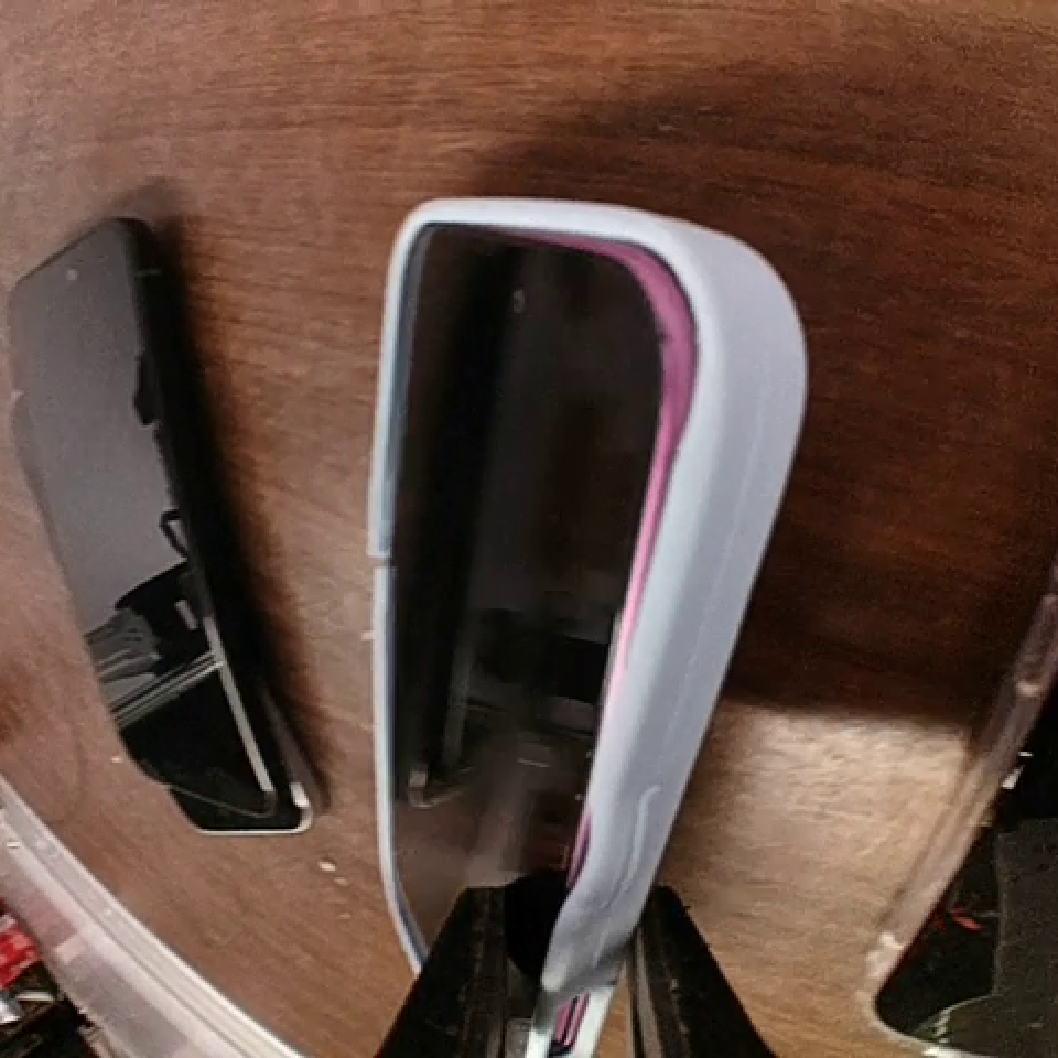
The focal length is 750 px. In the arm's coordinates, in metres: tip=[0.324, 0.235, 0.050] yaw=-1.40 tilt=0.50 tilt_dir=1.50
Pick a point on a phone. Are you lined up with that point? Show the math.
Phone: pixel (109, 408)
Going straight down, the gripper lands at: (580, 924)
Gap right in the picture ≈ -0.129 m
Gap up in the picture ≈ 0.064 m
Picture right, in the arm's axes = (cos(yaw), sin(yaw)) = (cos(-1.40), sin(-1.40)) = (0.170, -0.985)
Picture up, in the arm's axes = (-sin(yaw), cos(yaw)) = (0.985, 0.170)
Move = gap right × picture right + gap up × picture up = -0.129 × (0.170, -0.985) + 0.064 × (0.985, 0.170) = (0.041, 0.138) m
Goal = tip + move = (0.324, 0.235) + (0.041, 0.138) = (0.365, 0.373) m
Distance to move = √(0.041² + 0.138²) = 0.144 m
Lined up (within 0.02 m)? 0.144 ≥ 0.02, so no
